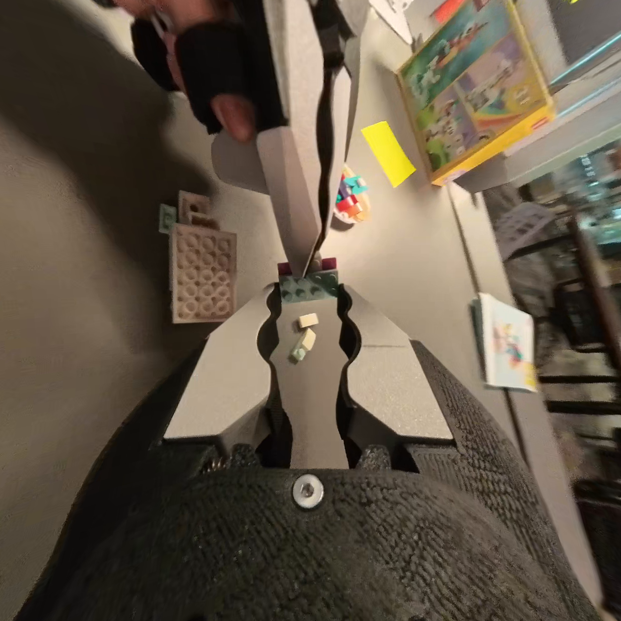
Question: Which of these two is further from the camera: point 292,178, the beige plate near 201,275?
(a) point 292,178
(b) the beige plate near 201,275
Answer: (b) the beige plate near 201,275

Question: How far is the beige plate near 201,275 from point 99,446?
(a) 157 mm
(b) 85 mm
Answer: (b) 85 mm

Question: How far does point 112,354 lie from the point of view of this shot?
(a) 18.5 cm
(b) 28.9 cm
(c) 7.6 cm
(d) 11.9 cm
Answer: (d) 11.9 cm

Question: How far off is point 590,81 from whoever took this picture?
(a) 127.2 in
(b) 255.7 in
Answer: (a) 127.2 in

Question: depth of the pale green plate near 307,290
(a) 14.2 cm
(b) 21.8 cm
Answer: (a) 14.2 cm

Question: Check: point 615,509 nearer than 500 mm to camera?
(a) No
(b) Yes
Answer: (a) No

